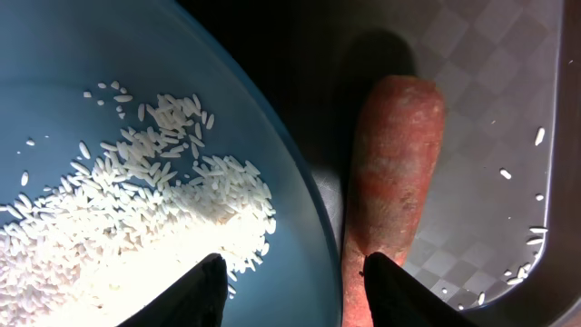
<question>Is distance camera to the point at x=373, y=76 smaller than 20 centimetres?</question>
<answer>yes</answer>
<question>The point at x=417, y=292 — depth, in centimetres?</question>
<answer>I'd say 6.6 centimetres.</answer>
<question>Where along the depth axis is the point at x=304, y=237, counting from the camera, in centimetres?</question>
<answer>Maybe 11.1 centimetres.</answer>
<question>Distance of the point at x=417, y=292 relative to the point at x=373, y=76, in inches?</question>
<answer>Estimated: 2.7 inches.</answer>
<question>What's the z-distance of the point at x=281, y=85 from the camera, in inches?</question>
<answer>It's roughly 4.0 inches from the lens.</answer>
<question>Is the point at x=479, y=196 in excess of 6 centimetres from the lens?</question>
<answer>yes</answer>
